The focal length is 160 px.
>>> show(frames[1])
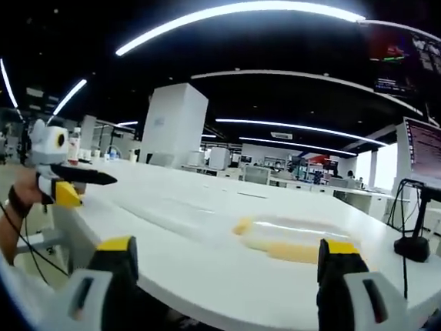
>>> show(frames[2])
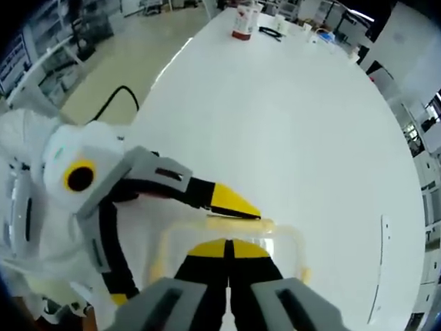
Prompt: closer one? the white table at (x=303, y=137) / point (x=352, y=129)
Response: Of point (x=352, y=129) and the white table at (x=303, y=137), the one nearer the lens is the white table at (x=303, y=137).

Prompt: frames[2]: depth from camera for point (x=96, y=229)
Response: Relative to the camera, point (x=96, y=229) sits at a depth of 10 cm.

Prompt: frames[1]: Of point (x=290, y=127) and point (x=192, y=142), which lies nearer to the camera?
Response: Of the two, point (x=290, y=127) and point (x=192, y=142), the one nearest the camera is point (x=192, y=142).

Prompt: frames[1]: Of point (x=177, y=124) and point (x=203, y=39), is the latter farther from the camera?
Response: No.

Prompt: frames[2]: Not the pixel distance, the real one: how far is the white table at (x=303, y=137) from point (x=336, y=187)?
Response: Measured point to point, the white table at (x=303, y=137) and point (x=336, y=187) are 11 cm apart.

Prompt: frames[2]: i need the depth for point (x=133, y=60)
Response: From where the picture was taken, point (x=133, y=60) is about 145 cm away.

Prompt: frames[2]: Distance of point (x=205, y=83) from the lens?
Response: The camera is separated from point (x=205, y=83) by 30 cm.

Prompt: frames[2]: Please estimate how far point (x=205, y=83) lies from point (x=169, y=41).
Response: The distance of point (x=205, y=83) from point (x=169, y=41) is about 224 cm.

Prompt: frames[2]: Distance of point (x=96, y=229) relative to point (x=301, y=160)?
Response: The distance from point (x=301, y=160) to point (x=96, y=229) is 29 cm.

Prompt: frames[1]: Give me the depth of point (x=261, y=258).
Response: Point (x=261, y=258) is at a depth of 17 cm.

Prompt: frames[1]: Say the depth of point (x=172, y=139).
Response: Seen from the camera, point (x=172, y=139) lies at a depth of 311 cm.

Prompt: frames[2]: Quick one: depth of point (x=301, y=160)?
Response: The estimated depth of point (x=301, y=160) from the camera is 25 cm.

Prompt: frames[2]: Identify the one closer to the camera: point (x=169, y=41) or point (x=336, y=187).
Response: Between point (x=169, y=41) and point (x=336, y=187), the one more in the foreground is point (x=336, y=187).

